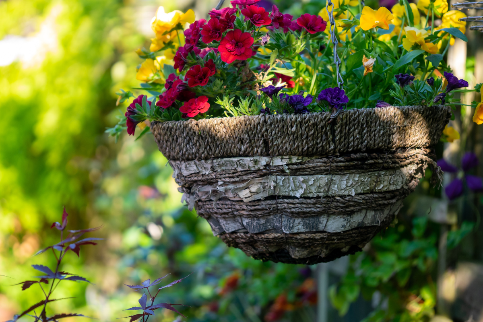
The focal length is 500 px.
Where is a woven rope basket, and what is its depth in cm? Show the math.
Position in the image: (301, 175)
Endpoints: (180, 184), (436, 165)
Size in the image = sqrt((436 - 180)**2 + (184 - 165)**2) = 257 px
Physical size ~ 32.0 cm
Distance = focal length * physical size / size in the image = 500 * 32.0 / 257 = 62.3 cm
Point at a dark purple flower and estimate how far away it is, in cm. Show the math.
Position in the image: (334, 97)
Endpoints: (320, 93), (348, 101)
Size in the image = sqrt((348 - 320)**2 + (101 - 93)**2) = 29 px
Physical size ~ 3.5 cm
Distance = focal length * physical size / size in the image = 500 * 3.5 / 29 = 60.3 cm
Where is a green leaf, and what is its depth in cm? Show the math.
Position in the image: (407, 58)
Endpoints: (393, 67), (422, 50)
Size in the image = sqrt((422 - 393)**2 + (67 - 50)**2) = 34 px
Physical size ~ 4.6 cm
Distance = focal length * physical size / size in the image = 500 * 4.6 / 34 = 67.6 cm
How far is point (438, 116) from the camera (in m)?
0.647
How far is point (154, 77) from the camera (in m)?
0.820
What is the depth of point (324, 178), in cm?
60.9
